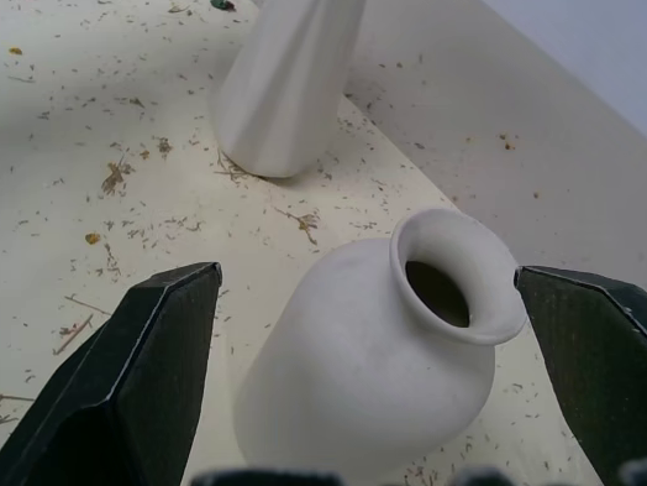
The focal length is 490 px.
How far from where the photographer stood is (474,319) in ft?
0.474

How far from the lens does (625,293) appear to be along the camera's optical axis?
0.249 feet

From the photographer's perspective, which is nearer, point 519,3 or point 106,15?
point 106,15

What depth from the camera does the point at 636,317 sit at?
0.071 meters

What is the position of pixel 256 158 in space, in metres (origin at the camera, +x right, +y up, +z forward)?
(-0.041, 0.052, 0.302)

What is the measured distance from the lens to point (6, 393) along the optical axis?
19.8cm

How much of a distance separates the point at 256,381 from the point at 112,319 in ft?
0.443

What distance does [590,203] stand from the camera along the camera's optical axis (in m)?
0.449

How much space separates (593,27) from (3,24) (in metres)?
0.616

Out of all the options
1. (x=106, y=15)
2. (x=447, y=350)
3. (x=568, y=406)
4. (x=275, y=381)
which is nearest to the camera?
(x=568, y=406)

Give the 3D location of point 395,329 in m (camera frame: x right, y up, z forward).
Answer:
(0.020, -0.024, 0.136)

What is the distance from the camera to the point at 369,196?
1.132 ft

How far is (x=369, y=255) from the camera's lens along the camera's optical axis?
0.153 meters

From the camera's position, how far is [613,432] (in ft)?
0.244

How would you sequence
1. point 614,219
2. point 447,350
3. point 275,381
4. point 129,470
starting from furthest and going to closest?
1. point 614,219
2. point 275,381
3. point 447,350
4. point 129,470

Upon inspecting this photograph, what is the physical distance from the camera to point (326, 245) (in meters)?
0.304

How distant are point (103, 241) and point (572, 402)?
0.753 feet

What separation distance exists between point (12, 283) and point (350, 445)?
0.560 feet

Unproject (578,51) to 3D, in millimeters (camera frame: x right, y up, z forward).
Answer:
(324, 243, 606)

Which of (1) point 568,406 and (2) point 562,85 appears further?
(2) point 562,85

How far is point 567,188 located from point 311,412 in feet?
1.264

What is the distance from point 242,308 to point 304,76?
0.128 meters
